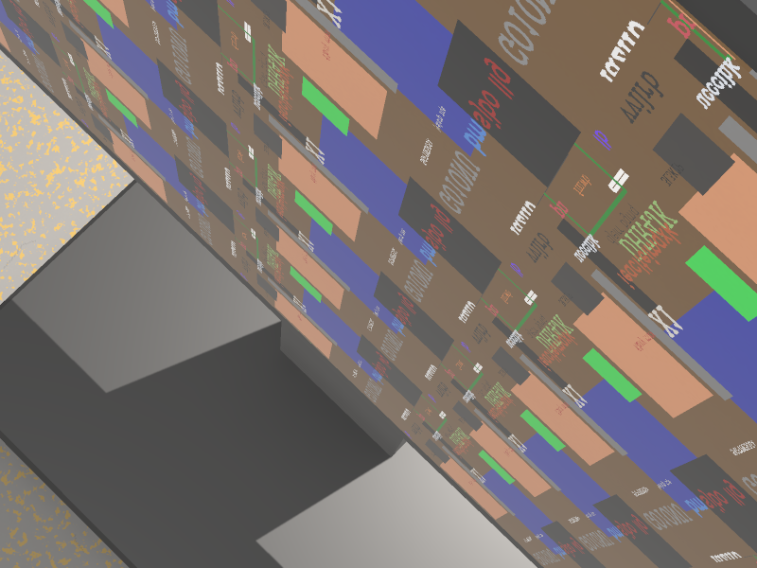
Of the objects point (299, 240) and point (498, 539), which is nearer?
point (299, 240)

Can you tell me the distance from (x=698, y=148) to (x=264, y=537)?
396 millimetres

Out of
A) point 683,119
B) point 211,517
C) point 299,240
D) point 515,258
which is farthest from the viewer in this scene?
point 211,517

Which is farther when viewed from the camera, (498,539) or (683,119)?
(498,539)

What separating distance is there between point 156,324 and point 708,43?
16.70 inches

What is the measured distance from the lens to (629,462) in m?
0.277

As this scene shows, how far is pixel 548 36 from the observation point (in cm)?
17.0

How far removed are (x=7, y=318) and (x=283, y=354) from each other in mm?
98

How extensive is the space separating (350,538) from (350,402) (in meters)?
0.051

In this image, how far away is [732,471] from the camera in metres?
0.236

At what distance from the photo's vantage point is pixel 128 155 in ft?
1.398

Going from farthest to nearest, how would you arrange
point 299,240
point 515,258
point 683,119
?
point 299,240, point 515,258, point 683,119

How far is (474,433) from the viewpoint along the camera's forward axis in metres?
0.358

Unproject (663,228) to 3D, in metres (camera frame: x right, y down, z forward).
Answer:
(0.034, -0.007, 0.186)

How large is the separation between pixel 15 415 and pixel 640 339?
1.186 feet

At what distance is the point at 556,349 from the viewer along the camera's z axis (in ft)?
0.846

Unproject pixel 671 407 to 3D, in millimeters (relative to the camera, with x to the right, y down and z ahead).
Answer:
(44, 19, 235)

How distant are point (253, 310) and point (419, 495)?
8.9 cm

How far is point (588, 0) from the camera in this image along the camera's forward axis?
157 mm

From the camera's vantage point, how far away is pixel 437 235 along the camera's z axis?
0.260 meters

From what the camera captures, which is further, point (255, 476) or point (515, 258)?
point (255, 476)

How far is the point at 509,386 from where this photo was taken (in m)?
0.301

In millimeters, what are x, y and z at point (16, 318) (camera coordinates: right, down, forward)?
(-128, 12, 550)
